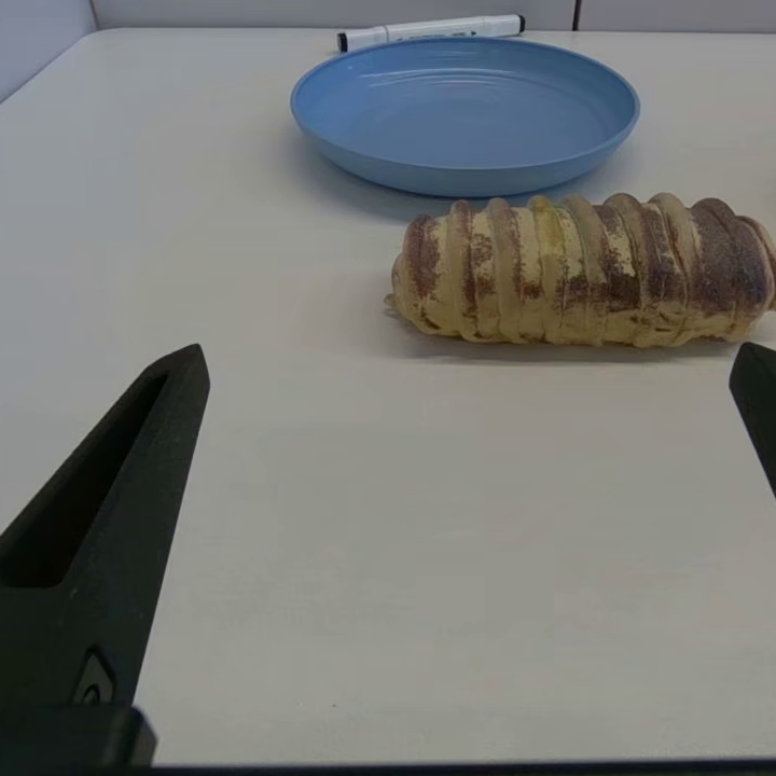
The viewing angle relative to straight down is 48 degrees.
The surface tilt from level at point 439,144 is 1 degree.
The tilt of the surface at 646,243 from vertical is 75 degrees.
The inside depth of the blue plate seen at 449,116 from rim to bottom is 2.2 centimeters.
